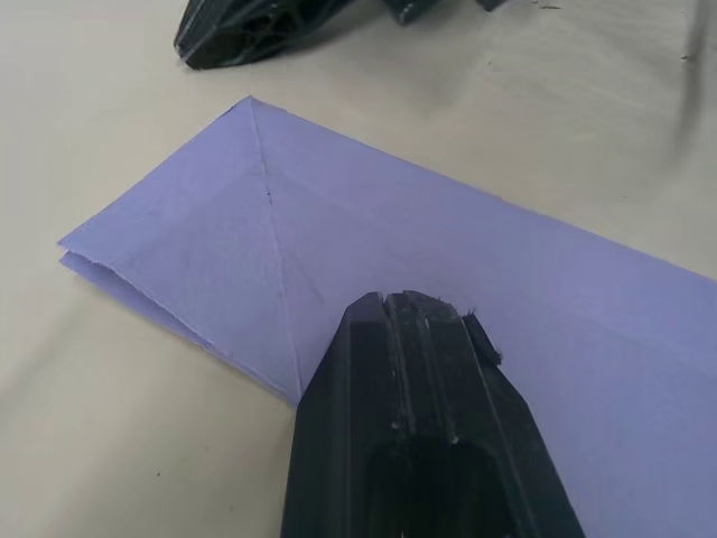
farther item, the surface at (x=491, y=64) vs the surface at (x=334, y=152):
surface at (x=491, y=64)
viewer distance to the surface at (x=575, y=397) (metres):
0.090
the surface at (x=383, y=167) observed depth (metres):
0.124
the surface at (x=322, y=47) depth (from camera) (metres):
0.146
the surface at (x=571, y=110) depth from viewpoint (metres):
0.142
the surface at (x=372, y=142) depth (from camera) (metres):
0.123
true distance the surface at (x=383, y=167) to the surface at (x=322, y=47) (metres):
0.054
